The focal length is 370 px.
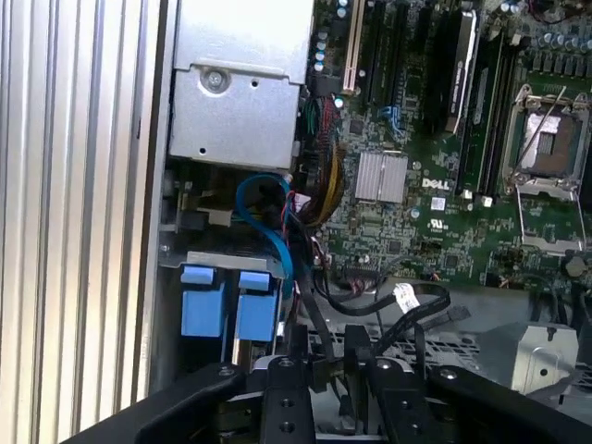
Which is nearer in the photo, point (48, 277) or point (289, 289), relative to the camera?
point (289, 289)

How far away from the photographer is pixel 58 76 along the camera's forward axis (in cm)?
33.0

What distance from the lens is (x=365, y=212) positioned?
34.0cm

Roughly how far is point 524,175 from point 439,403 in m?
0.307

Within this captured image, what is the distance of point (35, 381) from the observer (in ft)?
1.197

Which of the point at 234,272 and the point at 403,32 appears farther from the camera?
the point at 403,32

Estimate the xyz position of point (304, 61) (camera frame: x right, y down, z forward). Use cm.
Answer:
(0.4, -8.4, 18.4)

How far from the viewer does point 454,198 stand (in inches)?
13.50

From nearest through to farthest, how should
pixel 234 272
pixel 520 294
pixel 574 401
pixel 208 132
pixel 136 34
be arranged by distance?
1. pixel 208 132
2. pixel 234 272
3. pixel 574 401
4. pixel 136 34
5. pixel 520 294

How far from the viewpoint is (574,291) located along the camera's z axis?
0.357 meters

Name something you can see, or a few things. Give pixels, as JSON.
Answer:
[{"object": "looping blue cable", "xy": [279, 246]}, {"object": "black wire", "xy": [310, 310]}]

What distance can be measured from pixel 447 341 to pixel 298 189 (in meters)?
0.214

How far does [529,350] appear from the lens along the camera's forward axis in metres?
0.277

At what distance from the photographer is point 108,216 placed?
1.146 feet

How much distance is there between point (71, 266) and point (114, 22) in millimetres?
233

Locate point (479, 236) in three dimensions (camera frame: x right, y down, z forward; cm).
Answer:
(17.5, 1.0, 34.8)

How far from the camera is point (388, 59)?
32.4cm

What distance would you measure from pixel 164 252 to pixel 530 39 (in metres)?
0.344
